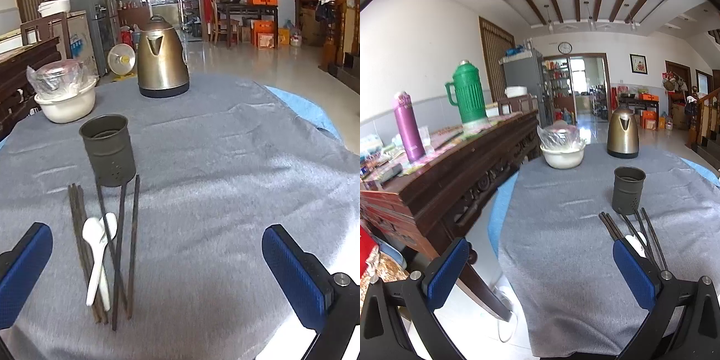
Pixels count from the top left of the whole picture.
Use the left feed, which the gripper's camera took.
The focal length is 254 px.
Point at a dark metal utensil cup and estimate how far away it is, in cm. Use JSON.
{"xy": [107, 156], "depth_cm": 39.4}
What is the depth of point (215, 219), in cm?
33.2
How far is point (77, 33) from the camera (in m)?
2.243
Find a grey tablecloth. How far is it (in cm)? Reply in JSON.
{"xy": [234, 173], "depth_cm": 40.3}
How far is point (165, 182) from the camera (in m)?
0.410
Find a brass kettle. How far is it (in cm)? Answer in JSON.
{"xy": [162, 66], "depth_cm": 67.7}
